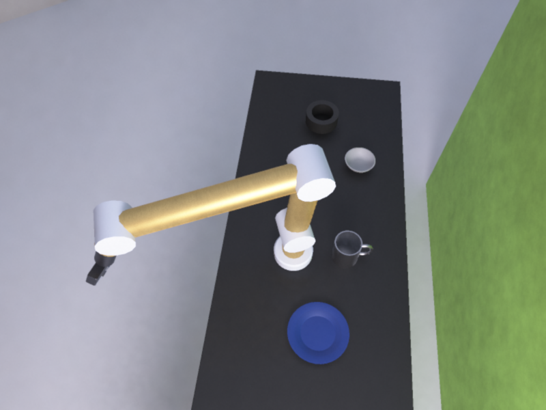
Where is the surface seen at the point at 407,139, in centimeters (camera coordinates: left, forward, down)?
(-71.7, 244.1, -34.8)

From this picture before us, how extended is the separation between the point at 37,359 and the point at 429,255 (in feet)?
5.70

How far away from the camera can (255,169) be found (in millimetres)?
1521

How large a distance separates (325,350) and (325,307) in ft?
0.37

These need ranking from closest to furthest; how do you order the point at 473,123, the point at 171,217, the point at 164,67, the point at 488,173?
the point at 171,217, the point at 488,173, the point at 473,123, the point at 164,67

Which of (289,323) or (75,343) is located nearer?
(289,323)

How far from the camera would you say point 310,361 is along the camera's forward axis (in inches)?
46.71

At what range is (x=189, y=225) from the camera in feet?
7.13

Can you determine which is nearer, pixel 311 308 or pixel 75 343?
pixel 311 308

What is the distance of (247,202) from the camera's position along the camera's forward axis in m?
1.00

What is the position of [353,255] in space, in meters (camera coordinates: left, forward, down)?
(-0.222, 1.267, 0.141)

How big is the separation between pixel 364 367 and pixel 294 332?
0.20 m

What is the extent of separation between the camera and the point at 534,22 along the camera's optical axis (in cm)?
130.2

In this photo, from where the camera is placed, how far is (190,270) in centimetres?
205.7

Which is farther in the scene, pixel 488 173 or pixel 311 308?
pixel 488 173

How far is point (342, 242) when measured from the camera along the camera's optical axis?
135.5 centimetres

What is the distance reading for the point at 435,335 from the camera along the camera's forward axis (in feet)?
6.24

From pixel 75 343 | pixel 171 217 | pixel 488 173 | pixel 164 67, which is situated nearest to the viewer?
pixel 171 217

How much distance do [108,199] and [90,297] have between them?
0.50 meters

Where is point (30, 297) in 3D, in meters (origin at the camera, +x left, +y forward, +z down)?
(1.059, 1.993, 0.404)

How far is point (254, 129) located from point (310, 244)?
562mm

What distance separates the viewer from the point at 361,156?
5.049ft

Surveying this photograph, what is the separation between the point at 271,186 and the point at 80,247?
1458mm
